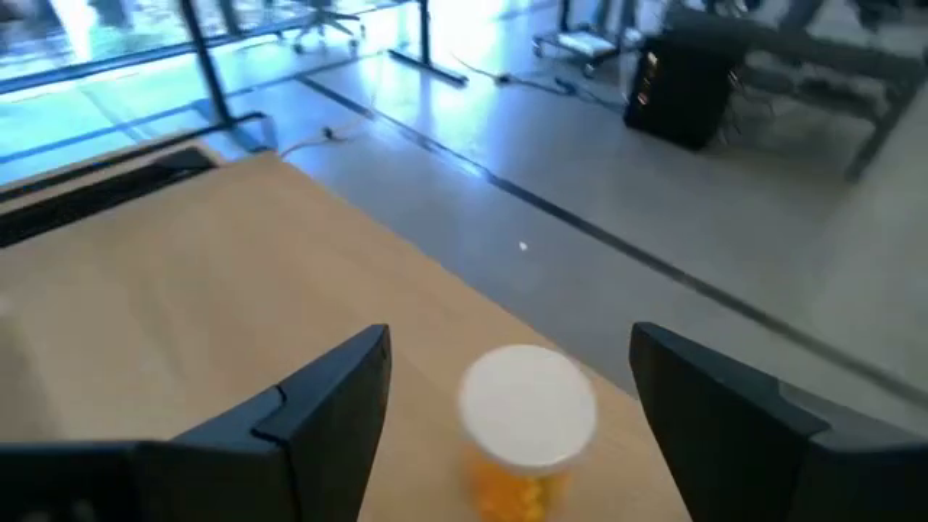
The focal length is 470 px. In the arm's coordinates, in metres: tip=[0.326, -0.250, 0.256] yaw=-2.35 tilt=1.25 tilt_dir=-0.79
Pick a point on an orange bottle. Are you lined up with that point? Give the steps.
Orange bottle: pixel (527, 421)
Spot straight below the gripper: (501, 450)
Gap right in the picture ≈ 0.008 m
Gap up in the picture ≈ 0.009 m
Picture right, in the arm's axes = (cos(yaw), sin(yaw)) = (cos(-2.35), sin(-2.35)) = (-0.703, -0.711)
Picture up, in the arm's axes = (-sin(yaw), cos(yaw)) = (0.711, -0.703)
Move = gap right · picture right + gap up · picture up = 0.008 · (-0.703, -0.711) + 0.009 · (0.711, -0.703) = (0.001, -0.012) m
Goal = tip + move = (0.326, -0.250) + (0.001, -0.012) = (0.327, -0.262) m
Length of the move = √(0.001² + (-0.012)²) = 0.012 m
Lined up (within 0.02 m)? 0.012 < 0.02, so yes
